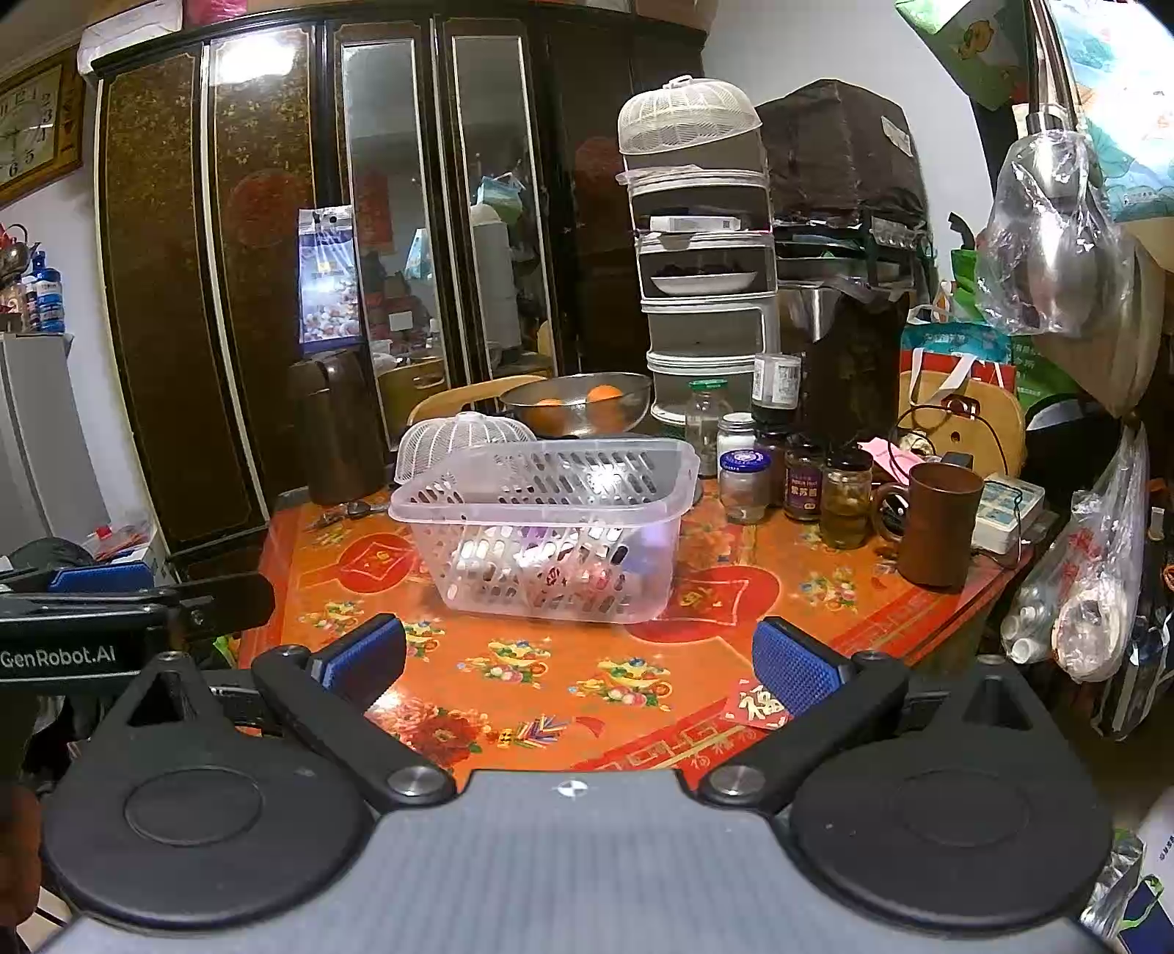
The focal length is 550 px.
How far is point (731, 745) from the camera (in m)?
0.355
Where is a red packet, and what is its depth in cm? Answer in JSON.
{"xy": [752, 707], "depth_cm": 38.8}
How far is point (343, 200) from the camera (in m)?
1.174
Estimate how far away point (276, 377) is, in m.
1.214
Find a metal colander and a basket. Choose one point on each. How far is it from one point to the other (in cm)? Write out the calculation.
Metal colander: pixel (430, 442), depth: about 76.2 cm
Basket: pixel (544, 528), depth: about 47.0 cm
Gap across the image: about 21.1 cm
Depth gap = 76.2 - 47.0 = 29.2 cm
Distance = sqrt(gap across the image^2 + depth gap^2) = sqrt(21.1^2 + 29.2^2) = 36.0 cm
